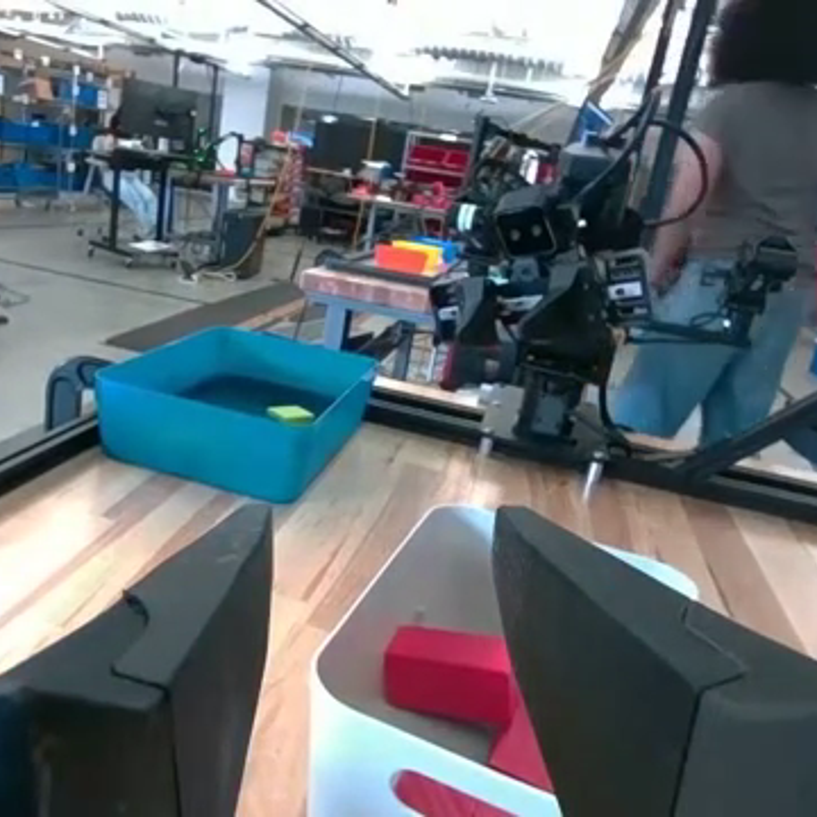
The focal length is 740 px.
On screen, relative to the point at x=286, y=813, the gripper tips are higher.
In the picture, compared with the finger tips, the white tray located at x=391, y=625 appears lower.
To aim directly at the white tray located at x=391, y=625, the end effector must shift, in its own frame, down.
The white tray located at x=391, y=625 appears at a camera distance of 37.3 cm.
